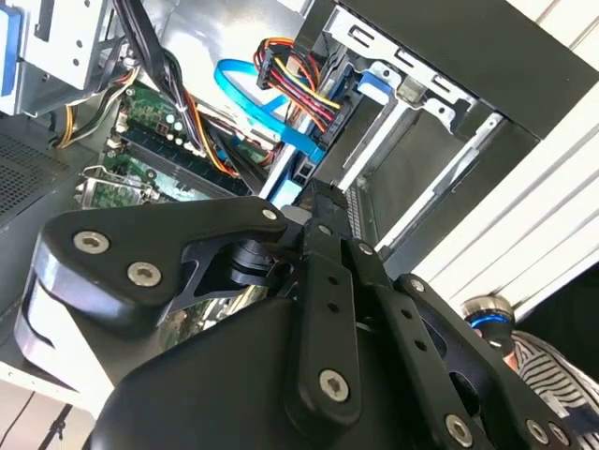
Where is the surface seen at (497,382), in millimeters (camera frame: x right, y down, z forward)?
(51, 41, 93)

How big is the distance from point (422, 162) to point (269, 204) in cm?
20.6

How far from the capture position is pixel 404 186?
12.06 inches

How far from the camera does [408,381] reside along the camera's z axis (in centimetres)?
7.7

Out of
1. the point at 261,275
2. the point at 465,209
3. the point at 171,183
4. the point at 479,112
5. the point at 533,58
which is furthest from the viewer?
the point at 171,183

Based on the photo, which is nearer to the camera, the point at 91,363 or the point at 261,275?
the point at 91,363

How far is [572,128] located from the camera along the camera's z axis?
0.357 metres

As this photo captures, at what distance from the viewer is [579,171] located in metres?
0.377

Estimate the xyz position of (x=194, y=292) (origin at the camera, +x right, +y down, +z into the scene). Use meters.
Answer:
(-0.030, 0.020, 0.107)

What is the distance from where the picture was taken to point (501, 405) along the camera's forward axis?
89 mm

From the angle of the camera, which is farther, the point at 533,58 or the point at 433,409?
the point at 533,58

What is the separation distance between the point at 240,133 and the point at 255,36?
0.095 m

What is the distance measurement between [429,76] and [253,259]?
13.1cm

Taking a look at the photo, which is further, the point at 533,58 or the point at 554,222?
the point at 554,222

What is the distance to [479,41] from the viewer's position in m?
0.164

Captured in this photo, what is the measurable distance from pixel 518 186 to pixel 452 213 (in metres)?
0.233

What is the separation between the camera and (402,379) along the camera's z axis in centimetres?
8.0

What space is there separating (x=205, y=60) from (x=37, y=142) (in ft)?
0.605

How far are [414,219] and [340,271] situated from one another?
13.8 cm

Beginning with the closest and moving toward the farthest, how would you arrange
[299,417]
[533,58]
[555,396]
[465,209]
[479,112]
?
[299,417] < [533,58] < [479,112] < [465,209] < [555,396]

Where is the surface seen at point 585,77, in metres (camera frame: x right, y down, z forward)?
(0.133, -0.067, 0.169)

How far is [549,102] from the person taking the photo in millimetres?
175

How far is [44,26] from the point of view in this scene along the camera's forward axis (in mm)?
186
